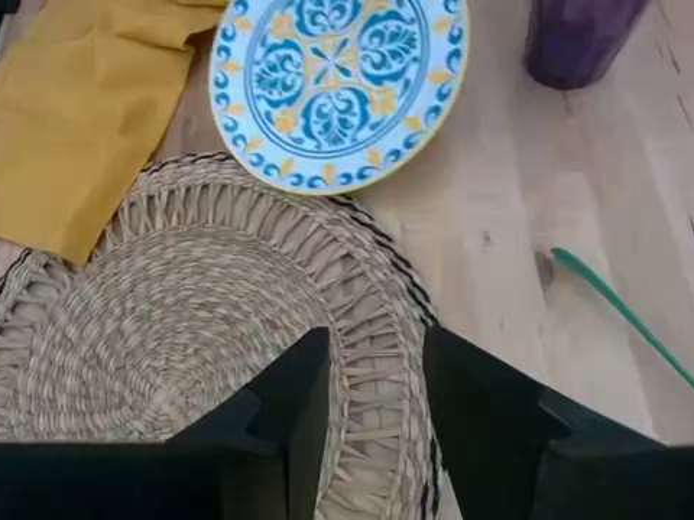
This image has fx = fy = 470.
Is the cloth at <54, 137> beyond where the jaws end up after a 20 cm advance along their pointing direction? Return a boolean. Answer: true
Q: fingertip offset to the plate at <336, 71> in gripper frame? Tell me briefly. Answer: 0.7 cm left, 6.6 cm up and 26.7 cm forward, gripper frame.
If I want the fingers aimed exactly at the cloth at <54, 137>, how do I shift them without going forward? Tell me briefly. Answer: Shift it 26.0 cm left and 1.4 cm up.
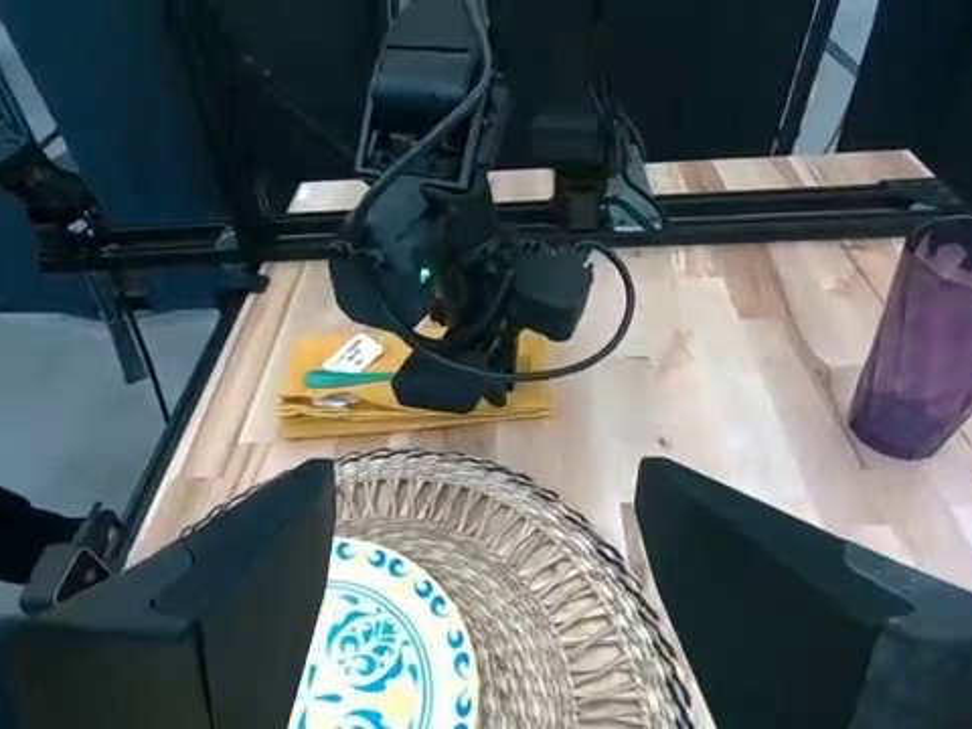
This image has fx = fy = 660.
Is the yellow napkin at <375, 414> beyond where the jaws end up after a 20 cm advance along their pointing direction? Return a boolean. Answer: true
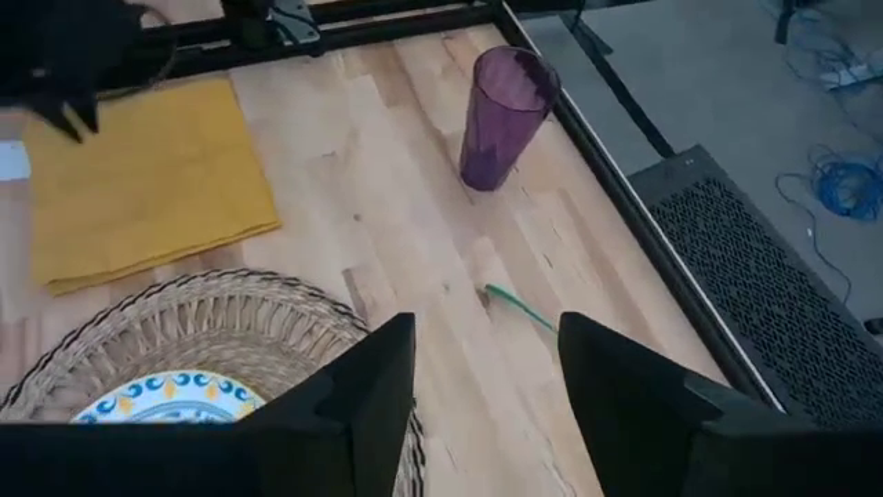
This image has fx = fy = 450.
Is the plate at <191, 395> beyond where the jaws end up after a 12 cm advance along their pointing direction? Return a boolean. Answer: true
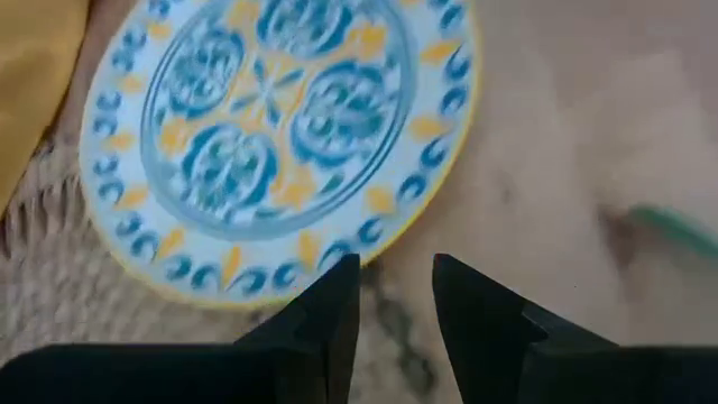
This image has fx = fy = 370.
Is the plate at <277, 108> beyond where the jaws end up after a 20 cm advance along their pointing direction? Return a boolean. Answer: false
